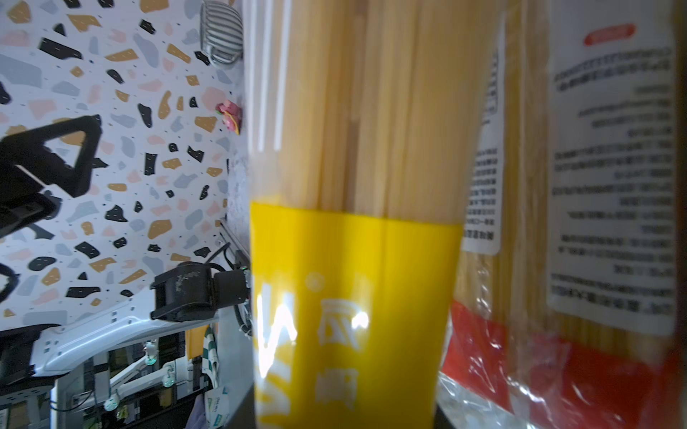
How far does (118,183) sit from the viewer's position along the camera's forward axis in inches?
22.94

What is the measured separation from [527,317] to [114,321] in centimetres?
53.0

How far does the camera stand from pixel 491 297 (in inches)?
4.49

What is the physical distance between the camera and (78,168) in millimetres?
238

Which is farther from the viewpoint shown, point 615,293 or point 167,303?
point 167,303

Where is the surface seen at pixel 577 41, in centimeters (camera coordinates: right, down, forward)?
(9.1, -6.1, 9.1)

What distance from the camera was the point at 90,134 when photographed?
23.0 centimetres

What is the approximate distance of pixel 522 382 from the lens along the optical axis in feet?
0.339

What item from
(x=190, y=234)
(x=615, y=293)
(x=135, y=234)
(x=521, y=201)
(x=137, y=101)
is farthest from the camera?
(x=190, y=234)

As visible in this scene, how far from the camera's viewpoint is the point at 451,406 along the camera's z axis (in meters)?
0.159

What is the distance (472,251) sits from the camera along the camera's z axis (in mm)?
122

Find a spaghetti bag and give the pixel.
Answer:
(353, 277)

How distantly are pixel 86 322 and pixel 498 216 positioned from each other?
1.874 feet

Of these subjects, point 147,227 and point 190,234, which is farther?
point 190,234

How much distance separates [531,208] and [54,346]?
615mm

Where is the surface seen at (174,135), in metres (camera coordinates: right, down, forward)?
(-0.419, -0.185, 0.619)

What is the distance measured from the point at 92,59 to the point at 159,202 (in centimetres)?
31.0

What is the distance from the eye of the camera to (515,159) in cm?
10.7
